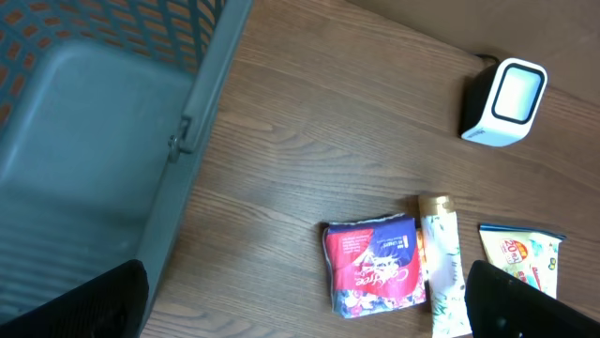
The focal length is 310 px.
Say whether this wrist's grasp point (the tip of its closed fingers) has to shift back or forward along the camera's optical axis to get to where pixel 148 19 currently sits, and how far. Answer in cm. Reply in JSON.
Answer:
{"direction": "forward", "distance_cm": 23.4}

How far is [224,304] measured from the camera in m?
0.42

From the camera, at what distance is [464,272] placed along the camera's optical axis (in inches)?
19.55

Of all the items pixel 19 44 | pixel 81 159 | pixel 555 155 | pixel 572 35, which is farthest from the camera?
pixel 555 155

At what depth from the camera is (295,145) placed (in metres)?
0.47

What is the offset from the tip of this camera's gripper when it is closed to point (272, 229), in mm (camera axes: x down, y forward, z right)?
(54, 355, -42)

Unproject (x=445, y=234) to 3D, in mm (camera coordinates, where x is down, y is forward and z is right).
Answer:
(91, 430, 204)

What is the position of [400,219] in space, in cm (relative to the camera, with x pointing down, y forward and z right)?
(7.1, 44.2, 14.4)

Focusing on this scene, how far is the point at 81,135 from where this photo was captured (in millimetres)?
394

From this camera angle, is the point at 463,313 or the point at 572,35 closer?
the point at 463,313

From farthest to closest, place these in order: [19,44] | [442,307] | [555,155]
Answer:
[555,155] > [442,307] > [19,44]

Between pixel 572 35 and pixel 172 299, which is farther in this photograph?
pixel 572 35

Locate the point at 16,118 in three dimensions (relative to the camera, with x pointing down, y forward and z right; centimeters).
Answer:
(-6.3, 37.4, -35.3)

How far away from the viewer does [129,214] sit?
39.4 centimetres

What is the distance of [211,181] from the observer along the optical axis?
443 millimetres

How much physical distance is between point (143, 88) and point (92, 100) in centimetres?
6.6

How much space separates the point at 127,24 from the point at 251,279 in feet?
1.18

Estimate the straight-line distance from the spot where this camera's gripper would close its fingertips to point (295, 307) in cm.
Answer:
38.5

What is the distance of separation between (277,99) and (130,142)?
21.6cm

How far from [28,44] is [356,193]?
0.46 meters

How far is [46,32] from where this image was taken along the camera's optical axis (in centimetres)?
36.0

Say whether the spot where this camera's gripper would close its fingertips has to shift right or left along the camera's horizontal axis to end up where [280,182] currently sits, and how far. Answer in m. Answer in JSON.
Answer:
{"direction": "left", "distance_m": 0.030}

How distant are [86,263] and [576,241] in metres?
0.78

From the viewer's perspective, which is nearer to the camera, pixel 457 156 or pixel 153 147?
pixel 153 147

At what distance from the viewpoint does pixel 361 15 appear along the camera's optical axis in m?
0.52

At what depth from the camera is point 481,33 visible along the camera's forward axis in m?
0.51

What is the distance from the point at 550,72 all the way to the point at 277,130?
509 millimetres
